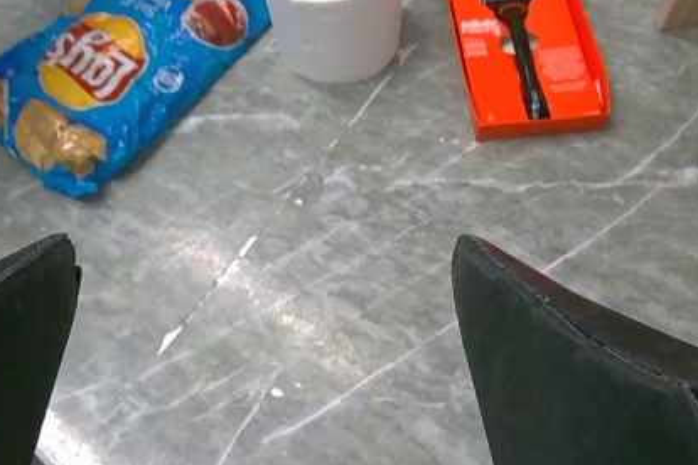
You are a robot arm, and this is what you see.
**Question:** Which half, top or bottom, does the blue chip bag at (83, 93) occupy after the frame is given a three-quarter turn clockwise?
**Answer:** bottom

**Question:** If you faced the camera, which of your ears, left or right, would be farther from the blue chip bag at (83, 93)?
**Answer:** left

